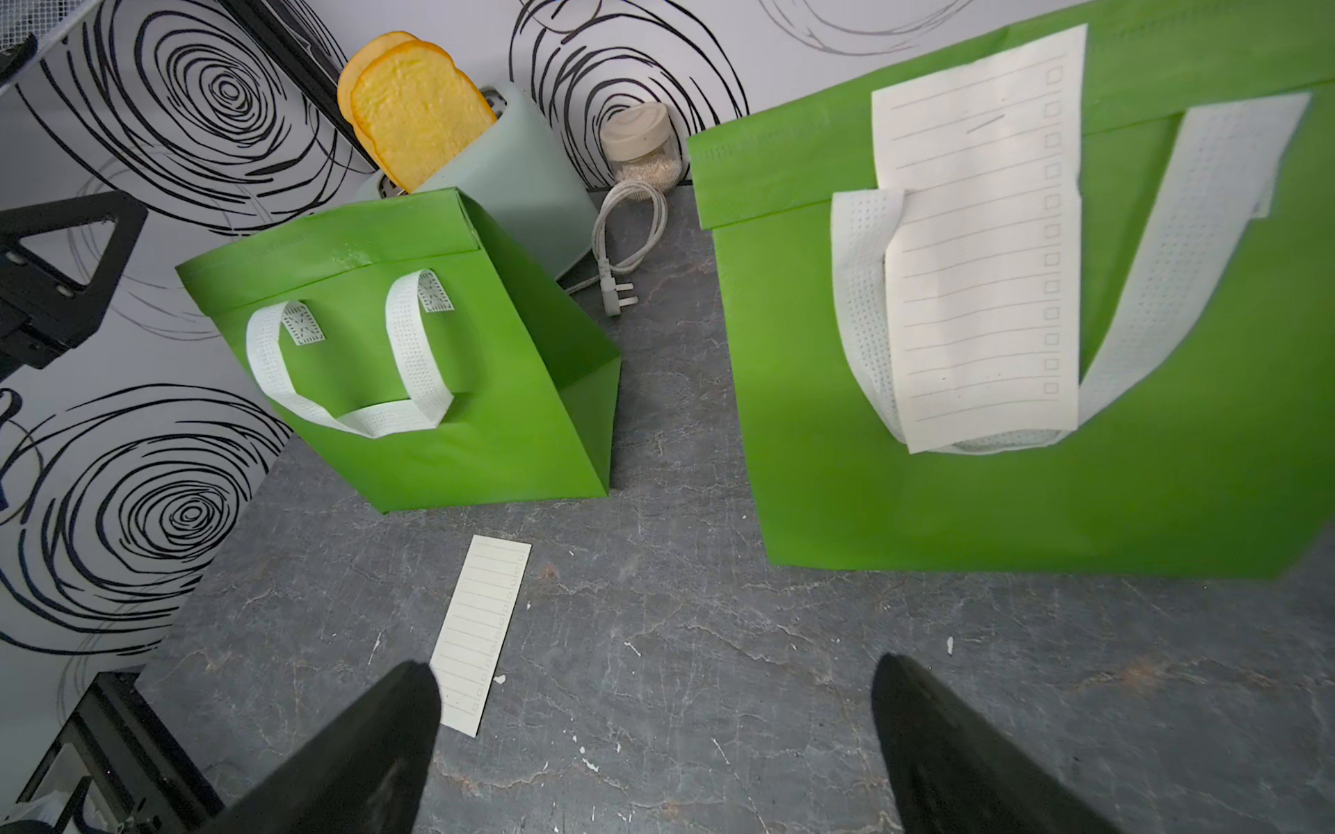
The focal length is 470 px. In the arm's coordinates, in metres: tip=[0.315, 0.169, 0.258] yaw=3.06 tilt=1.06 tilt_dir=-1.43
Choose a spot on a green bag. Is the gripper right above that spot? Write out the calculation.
Green bag: at (526, 363)
Going straight down, the gripper lands at: (800, 710)
Gap right in the picture ~ -0.139 m
Gap up in the picture ~ 0.191 m
Picture right, in the arm's axes = (cos(yaw), sin(yaw)) = (cos(3.06), sin(3.06)) = (-0.997, 0.082)
Picture up, in the arm's axes = (-sin(yaw), cos(yaw)) = (-0.082, -0.997)
Move = gap right * picture right + gap up * picture up = -0.139 * (-0.997, 0.082) + 0.191 * (-0.082, -0.997) = (0.123, -0.202) m
New position = tip + move = (0.315, 0.169) + (0.123, -0.202) = (0.438, -0.033) m
Length of the move = sqrt(0.123**2 + (-0.202)**2) = 0.237 m
Lined up (within 0.02 m)? 0.237 >= 0.02, so no
